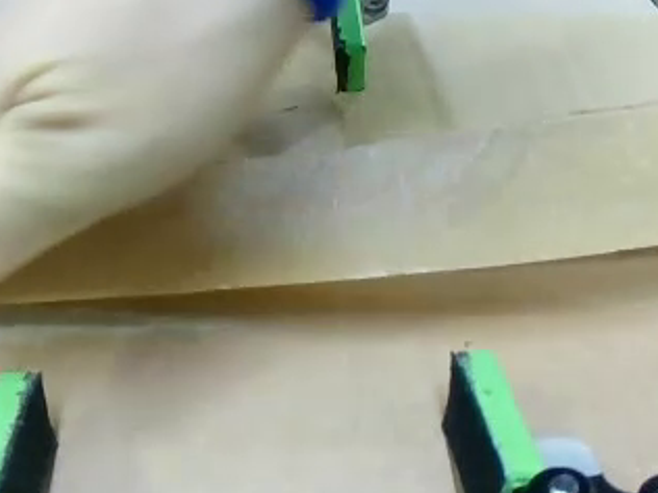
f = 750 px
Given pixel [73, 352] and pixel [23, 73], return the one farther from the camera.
pixel [73, 352]
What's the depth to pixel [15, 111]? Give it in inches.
4.9 inches
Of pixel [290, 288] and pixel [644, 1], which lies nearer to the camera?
pixel [290, 288]
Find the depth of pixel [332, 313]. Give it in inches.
7.1 inches
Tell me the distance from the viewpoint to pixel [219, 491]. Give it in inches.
5.3 inches
